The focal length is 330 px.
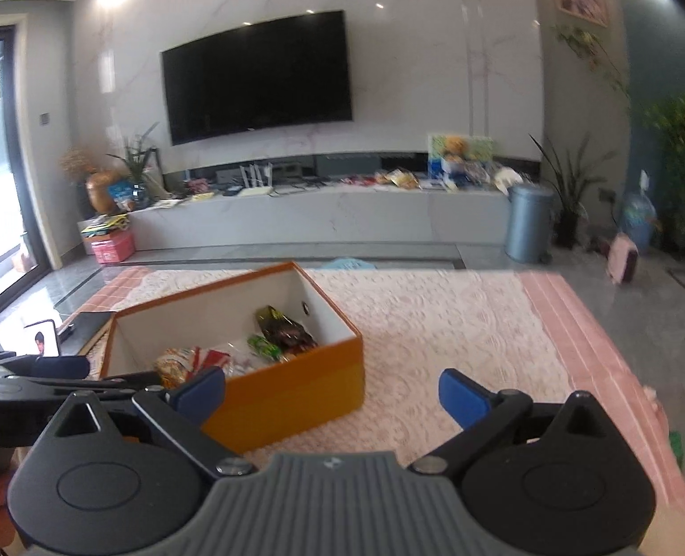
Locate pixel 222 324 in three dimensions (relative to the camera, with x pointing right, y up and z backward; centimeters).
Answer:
(-18.7, -7.1, -49.3)

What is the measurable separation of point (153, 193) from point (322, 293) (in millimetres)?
2262

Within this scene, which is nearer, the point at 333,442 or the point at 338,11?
the point at 333,442

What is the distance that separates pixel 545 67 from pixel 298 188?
181.0cm

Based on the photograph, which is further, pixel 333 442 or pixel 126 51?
pixel 126 51

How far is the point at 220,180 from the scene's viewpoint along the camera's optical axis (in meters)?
2.112

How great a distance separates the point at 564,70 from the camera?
4.817ft

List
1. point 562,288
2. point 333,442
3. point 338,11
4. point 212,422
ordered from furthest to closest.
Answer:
point 338,11
point 562,288
point 333,442
point 212,422

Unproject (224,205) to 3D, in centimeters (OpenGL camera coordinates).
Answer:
(-72.5, 45.1, -193.5)

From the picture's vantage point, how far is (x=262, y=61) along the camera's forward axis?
1619 millimetres

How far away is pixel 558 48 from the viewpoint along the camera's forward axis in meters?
1.402

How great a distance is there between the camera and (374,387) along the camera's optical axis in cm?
42.4

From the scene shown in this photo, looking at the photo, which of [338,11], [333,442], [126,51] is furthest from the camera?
[126,51]

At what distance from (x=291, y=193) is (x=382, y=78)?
0.883m

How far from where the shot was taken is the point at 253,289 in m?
0.492

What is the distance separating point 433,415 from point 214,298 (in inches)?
13.63

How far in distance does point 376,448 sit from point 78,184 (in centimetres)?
294.3

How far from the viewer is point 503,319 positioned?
0.537 meters

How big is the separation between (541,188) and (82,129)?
3381mm

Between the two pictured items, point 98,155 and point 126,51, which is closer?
point 126,51

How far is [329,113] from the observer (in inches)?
68.95

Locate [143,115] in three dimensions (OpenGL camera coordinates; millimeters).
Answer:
(-1435, 1207, -1899)

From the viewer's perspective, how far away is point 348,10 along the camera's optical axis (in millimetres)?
1491
